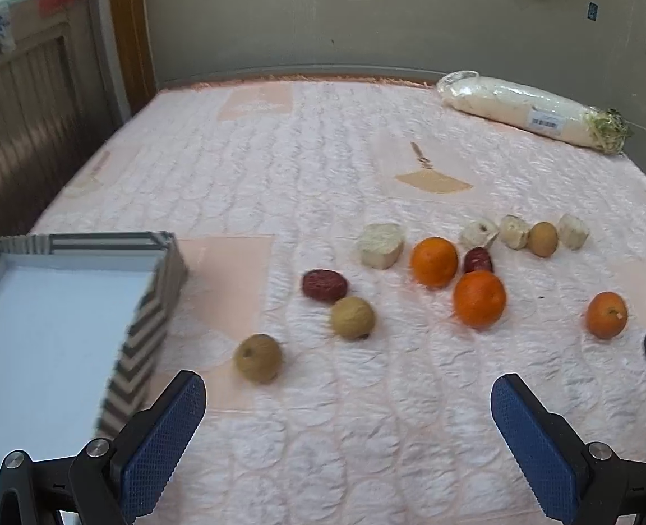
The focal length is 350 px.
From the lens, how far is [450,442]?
14.5 cm

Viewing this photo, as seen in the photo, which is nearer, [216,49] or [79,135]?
[79,135]

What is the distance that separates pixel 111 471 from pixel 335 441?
0.11m

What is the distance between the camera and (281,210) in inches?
10.82

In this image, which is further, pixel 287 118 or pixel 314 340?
pixel 287 118

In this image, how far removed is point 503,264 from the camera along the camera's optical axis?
0.760 ft

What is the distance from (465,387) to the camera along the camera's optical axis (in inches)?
6.55

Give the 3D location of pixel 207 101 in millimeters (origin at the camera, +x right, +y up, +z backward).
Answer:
(-183, 253, -480)

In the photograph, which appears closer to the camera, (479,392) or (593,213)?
(479,392)

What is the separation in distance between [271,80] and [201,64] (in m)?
0.25

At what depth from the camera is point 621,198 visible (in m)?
0.31

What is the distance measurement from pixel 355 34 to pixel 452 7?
22.0 cm

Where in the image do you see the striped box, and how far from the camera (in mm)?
(145,344), 166 mm

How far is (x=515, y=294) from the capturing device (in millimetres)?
211

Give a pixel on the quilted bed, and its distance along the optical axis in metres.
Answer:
(330, 478), 0.136 metres

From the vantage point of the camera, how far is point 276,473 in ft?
0.45

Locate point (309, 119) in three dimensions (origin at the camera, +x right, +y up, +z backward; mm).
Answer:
(-19, 179, -408)

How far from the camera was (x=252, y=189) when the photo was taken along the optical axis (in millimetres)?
296

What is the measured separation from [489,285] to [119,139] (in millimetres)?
490
